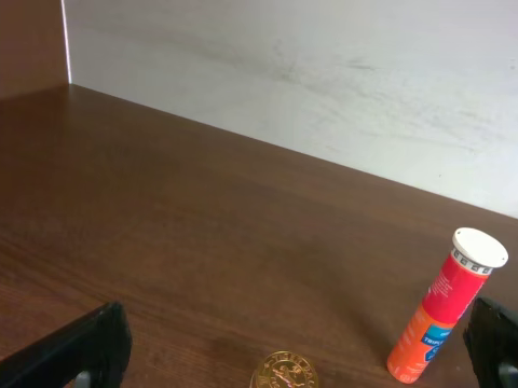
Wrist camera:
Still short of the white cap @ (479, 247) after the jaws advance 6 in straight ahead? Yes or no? no
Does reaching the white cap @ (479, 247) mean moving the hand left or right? right
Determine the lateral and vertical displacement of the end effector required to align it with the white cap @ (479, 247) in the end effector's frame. right by 4.3 in, then down by 2.0 in
